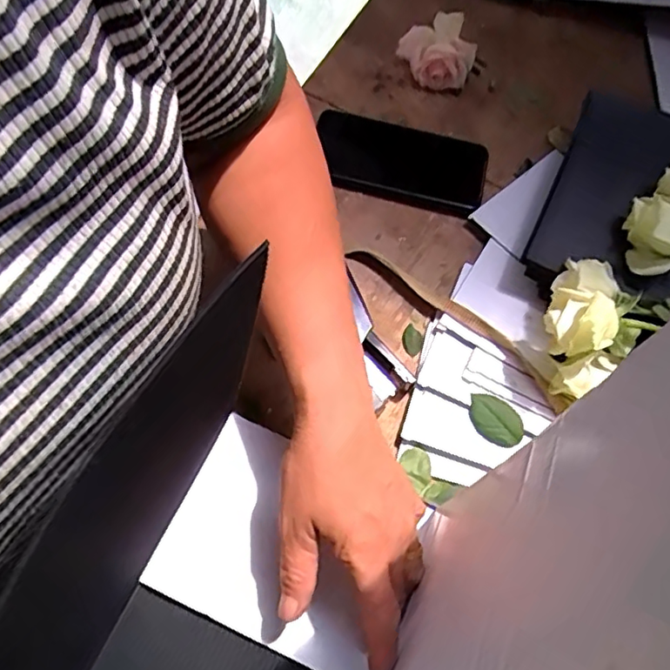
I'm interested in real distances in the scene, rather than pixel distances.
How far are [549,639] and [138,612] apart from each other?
247 millimetres

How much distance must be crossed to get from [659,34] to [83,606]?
0.799 m

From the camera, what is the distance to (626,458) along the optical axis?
0.255 metres

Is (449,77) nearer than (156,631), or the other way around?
(156,631)

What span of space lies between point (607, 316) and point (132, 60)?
0.333m

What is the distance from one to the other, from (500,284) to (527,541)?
0.231 m

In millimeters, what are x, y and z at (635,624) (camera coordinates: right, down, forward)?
(157, 151, 310)

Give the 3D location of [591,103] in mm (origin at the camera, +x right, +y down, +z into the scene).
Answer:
(256, -231, 593)

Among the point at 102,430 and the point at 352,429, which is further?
the point at 352,429

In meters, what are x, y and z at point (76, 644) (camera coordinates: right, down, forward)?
(-0.156, 0.186, 0.358)

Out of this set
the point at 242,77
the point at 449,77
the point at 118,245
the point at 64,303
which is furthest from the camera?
the point at 449,77

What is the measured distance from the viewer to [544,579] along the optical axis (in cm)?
33.5

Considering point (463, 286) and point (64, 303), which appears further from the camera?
point (463, 286)

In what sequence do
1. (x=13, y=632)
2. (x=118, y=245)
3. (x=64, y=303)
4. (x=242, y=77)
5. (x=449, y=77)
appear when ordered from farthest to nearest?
(x=449, y=77) → (x=13, y=632) → (x=242, y=77) → (x=118, y=245) → (x=64, y=303)

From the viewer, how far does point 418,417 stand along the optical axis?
0.448 m

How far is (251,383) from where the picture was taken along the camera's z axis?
1.504 feet

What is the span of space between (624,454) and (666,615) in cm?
10.8

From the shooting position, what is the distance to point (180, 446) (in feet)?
1.216

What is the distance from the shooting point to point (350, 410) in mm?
330

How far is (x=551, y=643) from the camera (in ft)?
1.127

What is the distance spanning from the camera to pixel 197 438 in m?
0.367

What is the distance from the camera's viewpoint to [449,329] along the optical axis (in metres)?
0.477

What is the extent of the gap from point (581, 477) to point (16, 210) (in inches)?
10.21
